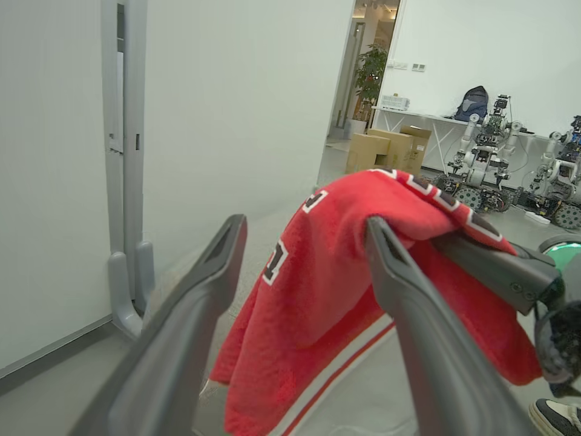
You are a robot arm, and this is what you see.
Camera-to-point at [557, 185] range? Give it in metres.
Answer: roughly 2.63 metres
Camera-to-point at [435, 112] range? Give it in metres.
Answer: roughly 3.51 metres
What distance is the point at [521, 214] from the camera at? Give it in metres.
Answer: roughly 2.69 metres
Of the point at [518, 198] and the point at [486, 192], is the latter farther from the camera?
Answer: no
The point at [308, 93] is how far from the camera? Give it in metres.
Answer: roughly 1.15 metres
